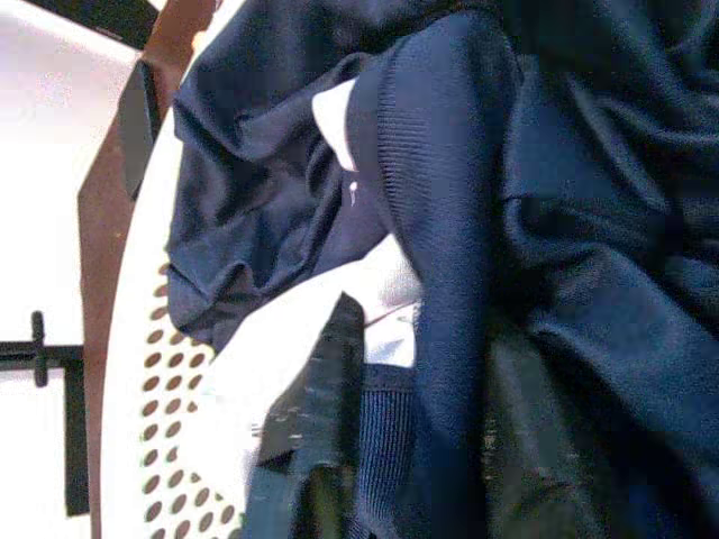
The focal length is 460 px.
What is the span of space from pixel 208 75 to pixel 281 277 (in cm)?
8.0

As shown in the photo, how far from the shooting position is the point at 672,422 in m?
0.071

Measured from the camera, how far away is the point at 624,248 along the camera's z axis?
0.088 meters

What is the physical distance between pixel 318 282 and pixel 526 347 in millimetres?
82

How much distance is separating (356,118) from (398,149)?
0.054 feet

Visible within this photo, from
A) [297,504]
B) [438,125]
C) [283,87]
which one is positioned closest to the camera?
[297,504]

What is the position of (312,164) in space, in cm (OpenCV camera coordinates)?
(-1.8, -3.9, 17.2)

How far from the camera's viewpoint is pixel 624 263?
0.270 feet

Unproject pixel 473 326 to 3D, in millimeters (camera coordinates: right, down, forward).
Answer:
(20, 10, 79)

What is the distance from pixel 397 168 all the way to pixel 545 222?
3.0cm

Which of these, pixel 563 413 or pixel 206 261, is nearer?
pixel 563 413

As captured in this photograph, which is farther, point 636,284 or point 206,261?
point 206,261

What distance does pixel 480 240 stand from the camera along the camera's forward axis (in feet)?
0.267

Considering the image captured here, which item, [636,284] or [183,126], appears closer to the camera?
[636,284]

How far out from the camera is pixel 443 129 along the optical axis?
3.31 inches

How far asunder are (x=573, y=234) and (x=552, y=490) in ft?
0.155

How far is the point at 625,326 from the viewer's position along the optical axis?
0.251ft

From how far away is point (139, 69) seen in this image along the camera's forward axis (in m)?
0.510

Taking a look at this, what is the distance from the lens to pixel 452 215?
82mm

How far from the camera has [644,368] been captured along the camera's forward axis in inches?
2.85

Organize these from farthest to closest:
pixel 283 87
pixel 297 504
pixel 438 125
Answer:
pixel 283 87 > pixel 438 125 > pixel 297 504

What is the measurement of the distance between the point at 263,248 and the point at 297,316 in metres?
0.048

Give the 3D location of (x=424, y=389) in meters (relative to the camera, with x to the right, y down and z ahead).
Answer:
(0.011, 0.021, 0.080)
